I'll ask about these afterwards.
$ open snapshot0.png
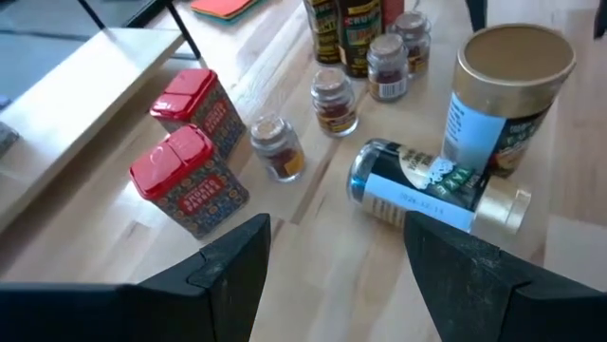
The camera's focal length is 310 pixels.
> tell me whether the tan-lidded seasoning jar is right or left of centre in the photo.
Right.
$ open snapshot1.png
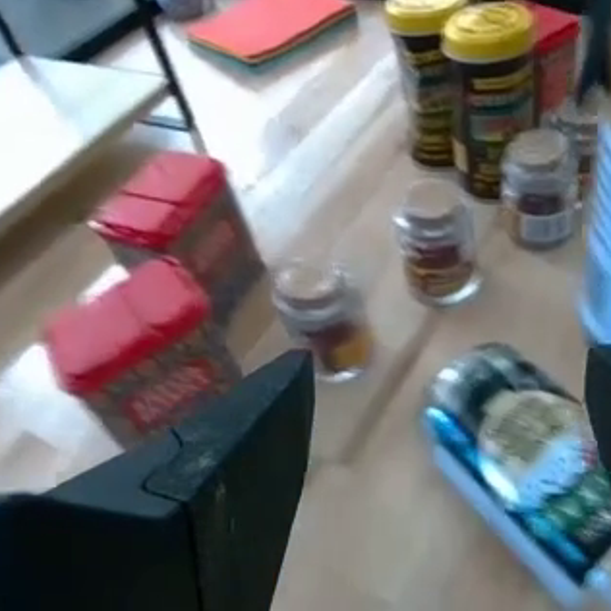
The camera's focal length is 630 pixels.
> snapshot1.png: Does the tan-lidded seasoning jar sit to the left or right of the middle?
Right.
